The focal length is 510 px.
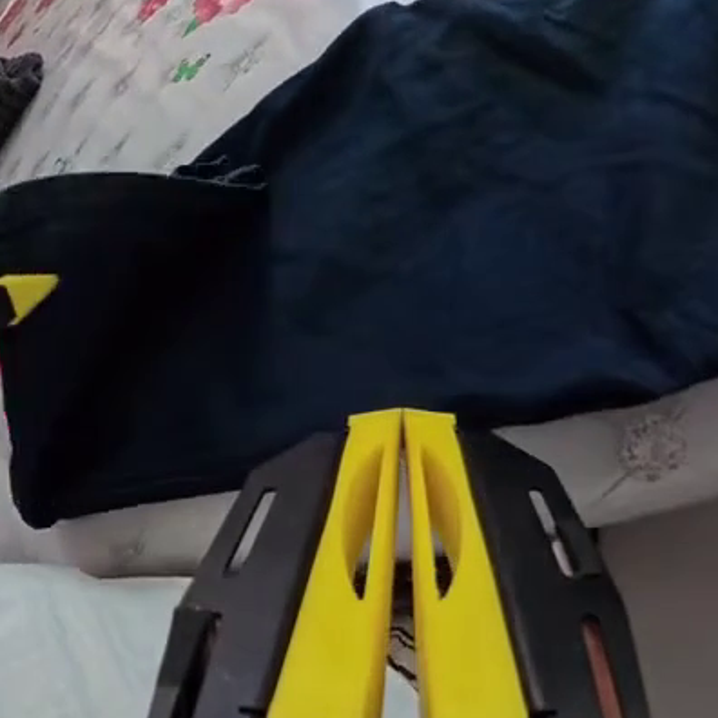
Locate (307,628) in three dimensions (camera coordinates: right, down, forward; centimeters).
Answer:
(-0.8, 3.9, 6.8)

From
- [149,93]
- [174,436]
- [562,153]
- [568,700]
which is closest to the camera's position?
[568,700]

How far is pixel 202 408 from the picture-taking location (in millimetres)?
338

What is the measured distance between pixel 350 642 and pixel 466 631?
1.7cm

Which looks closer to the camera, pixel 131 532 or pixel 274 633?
pixel 274 633

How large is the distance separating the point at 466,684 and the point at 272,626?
2.9cm

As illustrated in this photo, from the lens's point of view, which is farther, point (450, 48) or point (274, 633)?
point (450, 48)

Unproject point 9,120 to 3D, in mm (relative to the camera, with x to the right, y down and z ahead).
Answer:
(-675, -486, 824)

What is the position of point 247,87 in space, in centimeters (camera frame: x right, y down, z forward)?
(-10.5, -25.9, 45.2)

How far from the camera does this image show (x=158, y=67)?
0.56 m

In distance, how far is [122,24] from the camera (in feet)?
2.28

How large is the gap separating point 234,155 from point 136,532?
0.30m

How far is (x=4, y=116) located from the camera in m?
0.81

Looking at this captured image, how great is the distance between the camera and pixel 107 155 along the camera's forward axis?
56.1 cm

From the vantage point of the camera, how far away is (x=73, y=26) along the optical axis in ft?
2.80

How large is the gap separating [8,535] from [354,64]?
59.5 centimetres

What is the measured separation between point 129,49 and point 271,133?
47.0 cm

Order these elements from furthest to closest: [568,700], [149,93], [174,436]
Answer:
[149,93] > [174,436] > [568,700]

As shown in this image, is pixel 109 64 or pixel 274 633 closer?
pixel 274 633

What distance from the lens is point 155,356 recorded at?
370 mm

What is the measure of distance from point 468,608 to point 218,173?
390 millimetres

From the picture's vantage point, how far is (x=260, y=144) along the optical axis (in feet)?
1.22

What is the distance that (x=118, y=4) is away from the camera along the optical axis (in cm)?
74.5
